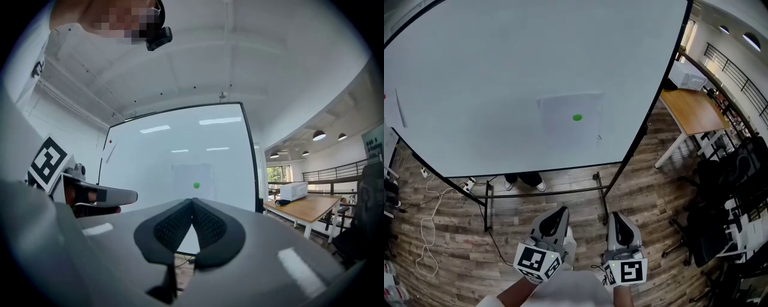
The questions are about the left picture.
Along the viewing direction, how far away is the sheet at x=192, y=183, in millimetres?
428 millimetres, roughly.
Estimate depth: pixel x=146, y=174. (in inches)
Depth: 19.3 inches.
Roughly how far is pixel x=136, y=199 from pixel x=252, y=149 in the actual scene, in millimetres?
Best guess: 502 millimetres.
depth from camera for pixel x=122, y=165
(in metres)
Around 0.548 metres.
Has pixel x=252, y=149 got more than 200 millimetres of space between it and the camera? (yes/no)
Yes
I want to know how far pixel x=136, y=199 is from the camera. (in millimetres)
I'd say 137 millimetres.
